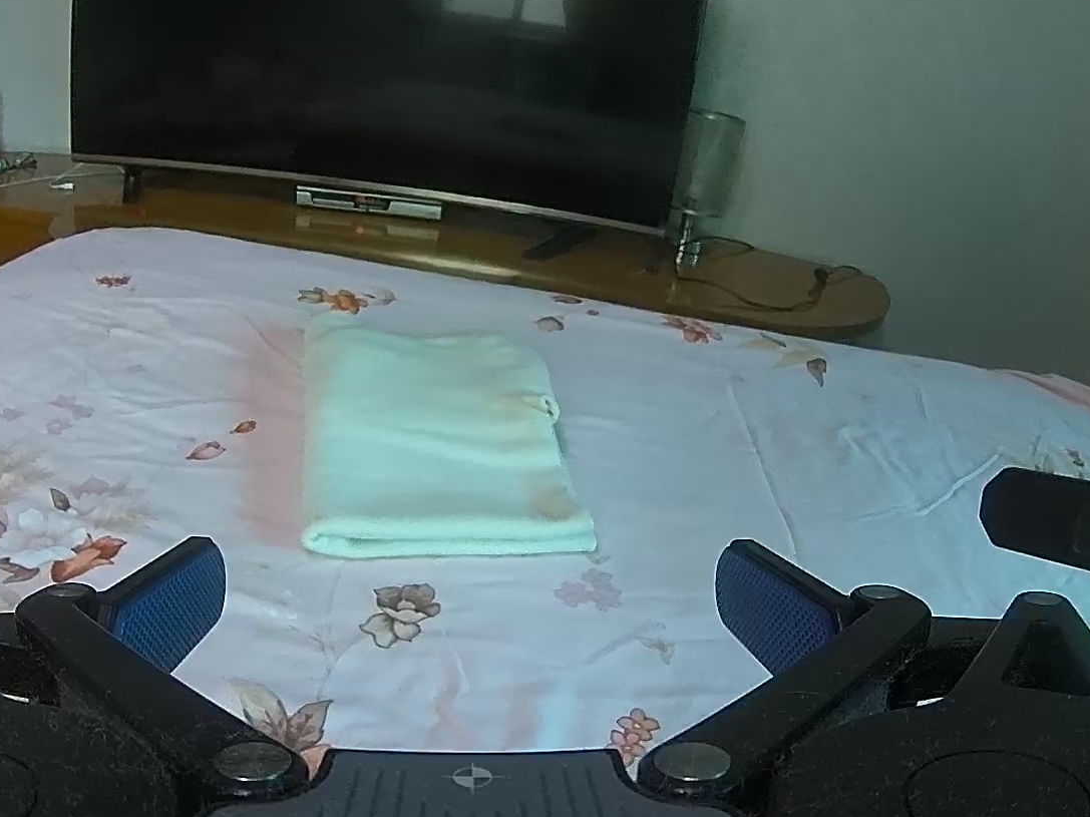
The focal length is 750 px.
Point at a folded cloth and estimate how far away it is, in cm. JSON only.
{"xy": [434, 440], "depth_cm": 52.9}
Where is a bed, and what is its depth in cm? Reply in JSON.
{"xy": [825, 435], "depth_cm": 65.6}
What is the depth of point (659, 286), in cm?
122.8
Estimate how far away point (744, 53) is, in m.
1.349
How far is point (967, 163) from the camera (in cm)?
133.7
